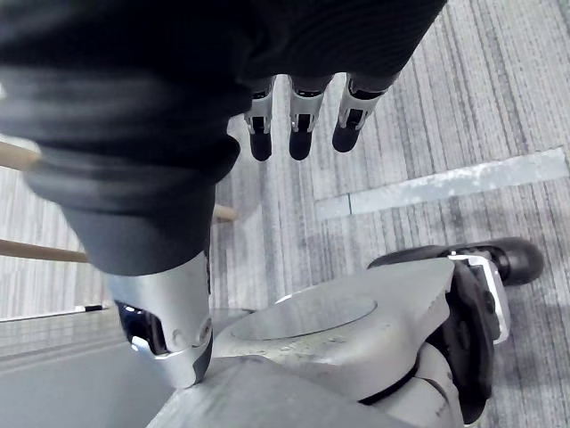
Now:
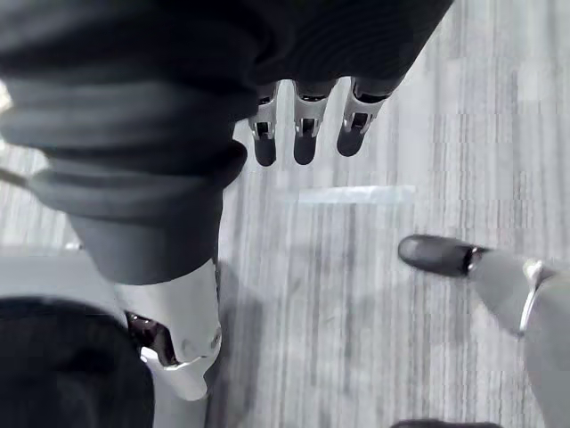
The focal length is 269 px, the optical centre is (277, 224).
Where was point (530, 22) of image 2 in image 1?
out of view
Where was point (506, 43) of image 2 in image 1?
out of view
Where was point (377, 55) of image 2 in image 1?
on the gripper
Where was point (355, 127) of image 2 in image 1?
on the gripper
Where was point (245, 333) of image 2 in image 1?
hidden
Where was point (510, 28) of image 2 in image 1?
out of view
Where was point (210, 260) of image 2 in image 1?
on the gripper
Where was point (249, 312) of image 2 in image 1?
hidden
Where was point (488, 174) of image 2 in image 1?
out of view
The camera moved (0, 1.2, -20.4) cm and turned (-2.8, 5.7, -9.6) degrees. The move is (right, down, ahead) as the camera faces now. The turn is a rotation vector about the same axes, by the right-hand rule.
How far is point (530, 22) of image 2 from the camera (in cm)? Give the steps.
Same point in image 1: out of view, so can't triangulate
Depth ≈ 49.2 cm
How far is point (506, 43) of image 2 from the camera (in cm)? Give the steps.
Same point in image 1: out of view, so can't triangulate
Depth ≈ 50.5 cm
